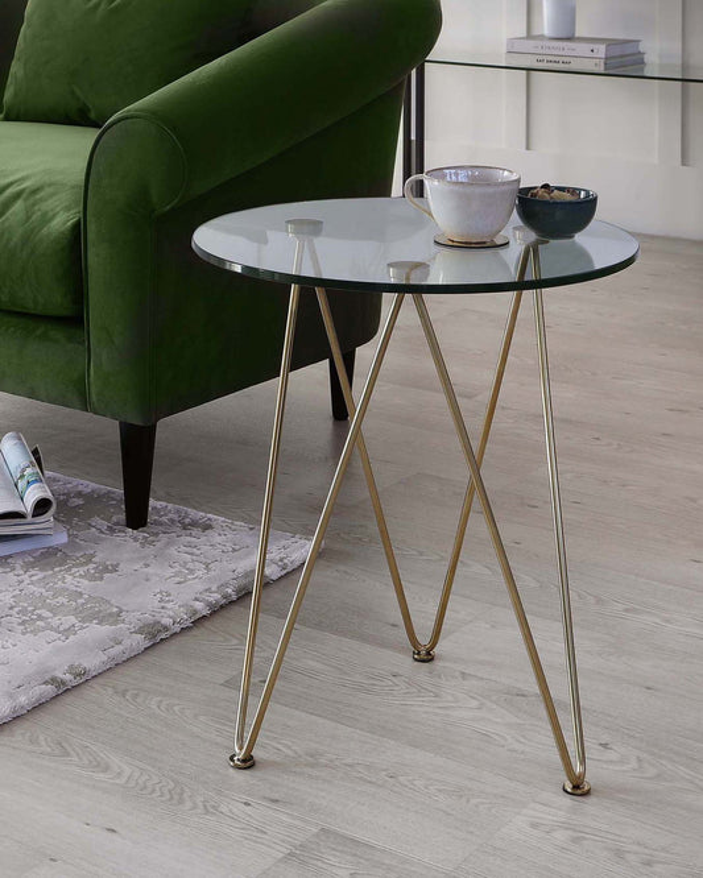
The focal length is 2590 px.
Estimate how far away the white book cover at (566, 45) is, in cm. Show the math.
Edge pixels: (506, 44), (642, 51)
Real size: about 27.4 cm
Size in the image = sqrt((642 - 506)^2 + (51 - 44)^2) = 136 px
Depth = focal length * real size / size in the image = 2590 * 27.4 / 136 = 521.8 cm
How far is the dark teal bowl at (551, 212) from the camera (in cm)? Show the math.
Edge pixels: (515, 209), (596, 209)
Real size: about 8.5 cm
Size in the image = 596 - 515 = 81 px
Depth = focal length * real size / size in the image = 2590 * 8.5 / 81 = 271.8 cm
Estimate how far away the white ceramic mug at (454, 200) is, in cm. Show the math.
Edge pixels: (404, 196), (518, 196)
Real size: about 11.7 cm
Size in the image = 518 - 404 = 114 px
Depth = focal length * real size / size in the image = 2590 * 11.7 / 114 = 265.8 cm
